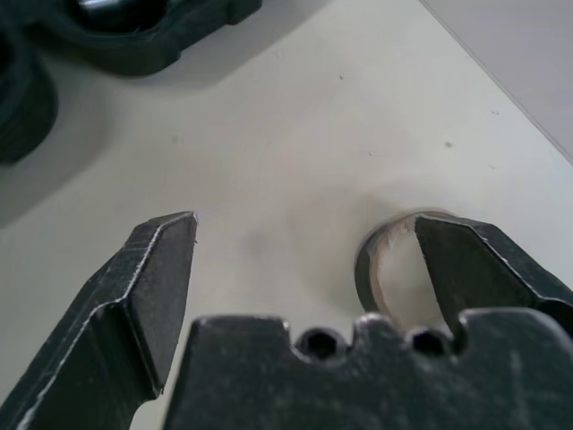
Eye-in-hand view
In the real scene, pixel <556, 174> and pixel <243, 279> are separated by 14.0 cm, point to point.
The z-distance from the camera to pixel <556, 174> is 15.1 cm.
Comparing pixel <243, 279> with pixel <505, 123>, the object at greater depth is pixel <505, 123>.
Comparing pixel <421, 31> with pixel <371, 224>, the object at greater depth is pixel <421, 31>.
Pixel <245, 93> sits 14.6 cm from the camera.
